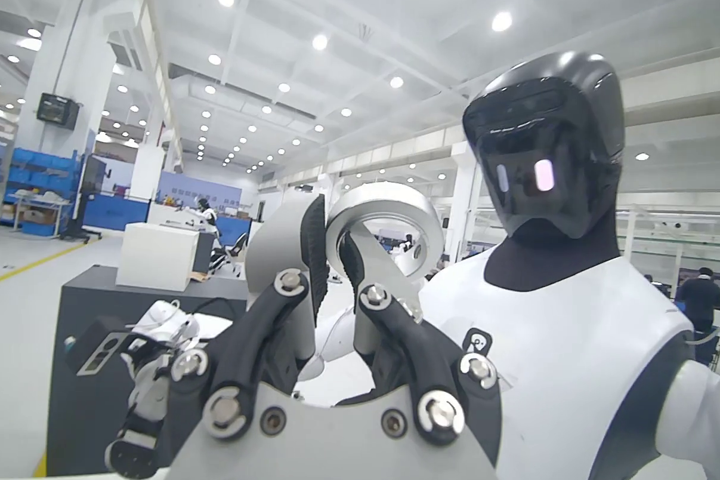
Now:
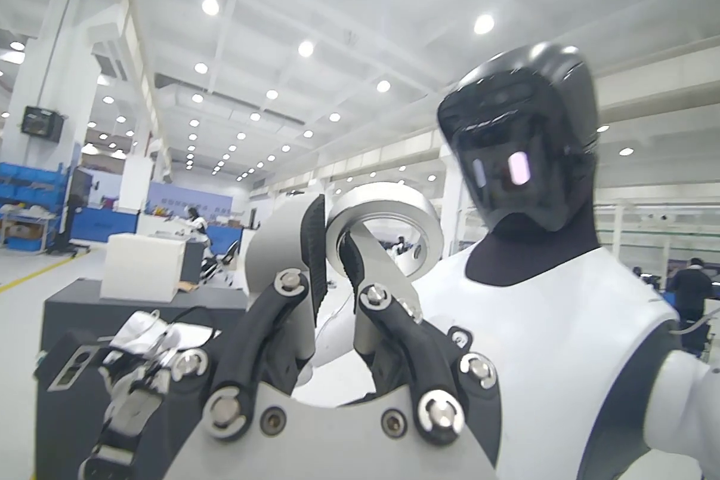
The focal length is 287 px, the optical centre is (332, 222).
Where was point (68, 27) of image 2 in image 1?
[85, 15]
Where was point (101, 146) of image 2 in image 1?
[114, 134]
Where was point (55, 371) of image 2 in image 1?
[85, 356]
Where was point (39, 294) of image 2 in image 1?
[54, 278]
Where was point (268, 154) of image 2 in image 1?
[278, 148]
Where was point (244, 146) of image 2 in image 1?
[254, 139]
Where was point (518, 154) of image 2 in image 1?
[543, 162]
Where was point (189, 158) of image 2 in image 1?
[200, 149]
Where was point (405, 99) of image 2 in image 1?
[418, 96]
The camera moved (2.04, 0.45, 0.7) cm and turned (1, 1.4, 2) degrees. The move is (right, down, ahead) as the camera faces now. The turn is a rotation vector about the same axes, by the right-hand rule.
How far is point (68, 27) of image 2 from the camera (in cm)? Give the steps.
Same point in image 1: (85, 15)
Lens distortion: too large to triangulate
Estimated depth ~ 412.7 cm
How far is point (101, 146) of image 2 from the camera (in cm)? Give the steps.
Same point in image 1: (114, 134)
Lens distortion: too large to triangulate
Estimated depth ~ 695.7 cm
